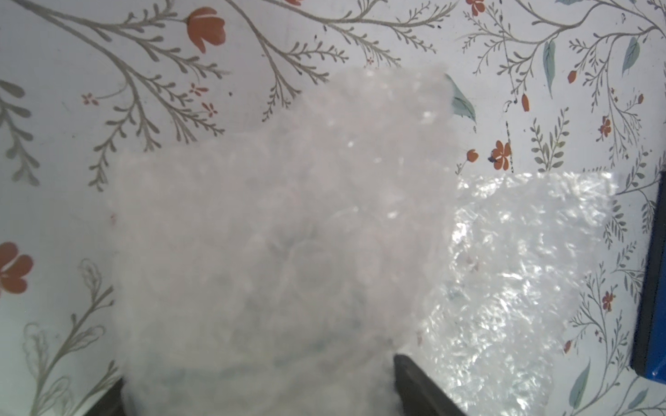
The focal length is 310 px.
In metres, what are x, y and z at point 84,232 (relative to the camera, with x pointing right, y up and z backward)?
(-0.082, -0.008, -0.090)

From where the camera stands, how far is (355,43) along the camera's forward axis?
13.8 centimetres

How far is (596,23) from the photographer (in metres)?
0.221

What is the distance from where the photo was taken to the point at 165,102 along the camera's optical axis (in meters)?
0.102

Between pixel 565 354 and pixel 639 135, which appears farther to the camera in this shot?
pixel 639 135

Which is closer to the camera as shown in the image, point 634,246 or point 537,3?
point 537,3

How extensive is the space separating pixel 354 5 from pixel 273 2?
0.038m

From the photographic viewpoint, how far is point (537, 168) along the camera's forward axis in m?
0.201

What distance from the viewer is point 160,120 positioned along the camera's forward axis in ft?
0.331

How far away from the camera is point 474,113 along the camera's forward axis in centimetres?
17.5

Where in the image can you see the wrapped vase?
(279, 237)

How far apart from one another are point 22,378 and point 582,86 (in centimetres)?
31.0

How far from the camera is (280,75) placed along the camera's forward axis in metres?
0.122

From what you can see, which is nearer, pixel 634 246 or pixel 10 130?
pixel 10 130

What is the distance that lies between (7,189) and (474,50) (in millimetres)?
211

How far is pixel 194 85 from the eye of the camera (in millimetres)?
106

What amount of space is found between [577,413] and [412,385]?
20.5cm

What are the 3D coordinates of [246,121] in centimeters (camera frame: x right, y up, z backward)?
(-3.5, 3.2, -11.7)
